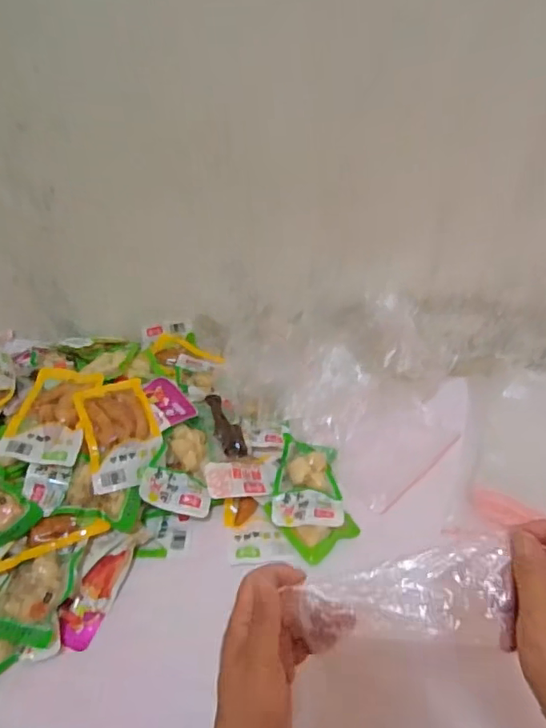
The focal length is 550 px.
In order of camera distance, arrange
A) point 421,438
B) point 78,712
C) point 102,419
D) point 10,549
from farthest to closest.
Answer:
1. point 421,438
2. point 102,419
3. point 10,549
4. point 78,712

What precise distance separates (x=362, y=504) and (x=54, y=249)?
540mm

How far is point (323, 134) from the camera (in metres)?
0.63

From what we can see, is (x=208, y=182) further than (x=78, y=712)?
Yes

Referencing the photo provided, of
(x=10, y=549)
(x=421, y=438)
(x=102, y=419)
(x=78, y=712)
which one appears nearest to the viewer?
(x=78, y=712)

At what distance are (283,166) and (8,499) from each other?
0.48 metres

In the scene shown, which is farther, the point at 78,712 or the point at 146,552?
the point at 146,552

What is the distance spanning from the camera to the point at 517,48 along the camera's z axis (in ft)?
1.81

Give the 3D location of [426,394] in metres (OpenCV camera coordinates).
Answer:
(0.211, 0.042, 0.750)

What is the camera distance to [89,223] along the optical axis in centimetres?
74.0

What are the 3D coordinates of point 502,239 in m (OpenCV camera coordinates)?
(0.286, -0.155, 0.681)

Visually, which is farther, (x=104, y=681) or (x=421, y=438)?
(x=421, y=438)

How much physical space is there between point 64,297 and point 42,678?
51.6cm

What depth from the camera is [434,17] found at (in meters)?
0.54

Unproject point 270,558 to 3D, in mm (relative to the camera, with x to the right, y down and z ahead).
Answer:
(-3, 206, 581)

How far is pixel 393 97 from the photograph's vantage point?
1.949ft

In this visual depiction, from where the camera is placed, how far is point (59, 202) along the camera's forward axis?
0.72 metres

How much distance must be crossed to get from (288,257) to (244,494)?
32.0 centimetres

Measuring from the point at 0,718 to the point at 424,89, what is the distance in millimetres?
739

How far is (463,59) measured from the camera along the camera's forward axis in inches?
22.20

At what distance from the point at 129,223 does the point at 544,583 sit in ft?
2.07

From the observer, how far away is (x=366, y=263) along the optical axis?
723 millimetres

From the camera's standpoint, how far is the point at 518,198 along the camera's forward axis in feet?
2.12
